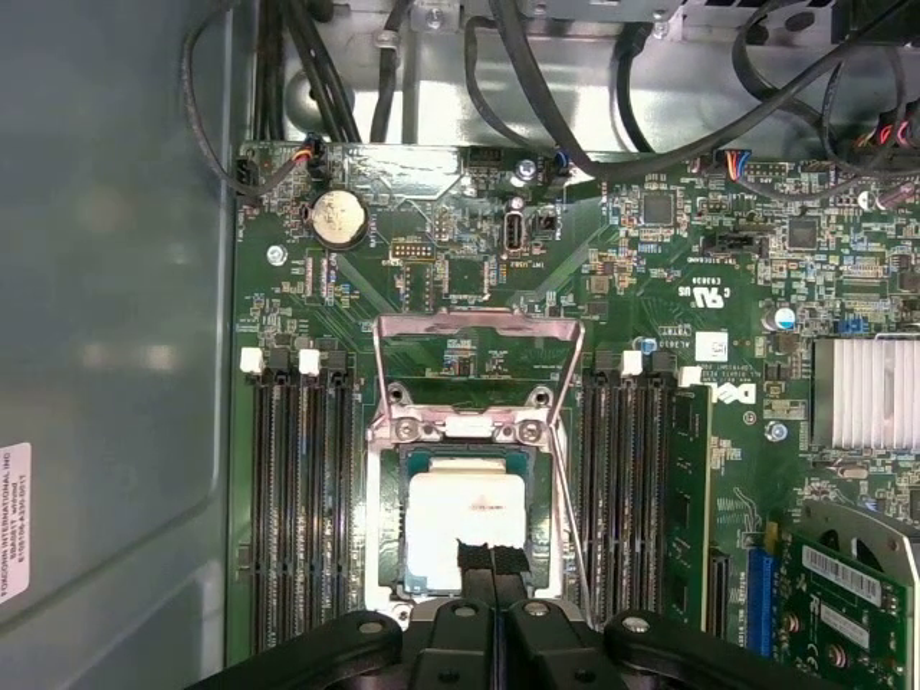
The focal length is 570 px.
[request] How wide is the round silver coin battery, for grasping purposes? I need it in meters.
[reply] 0.021 metres
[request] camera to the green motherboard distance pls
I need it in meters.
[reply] 0.221 metres
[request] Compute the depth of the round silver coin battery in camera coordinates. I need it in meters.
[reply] 0.213 metres
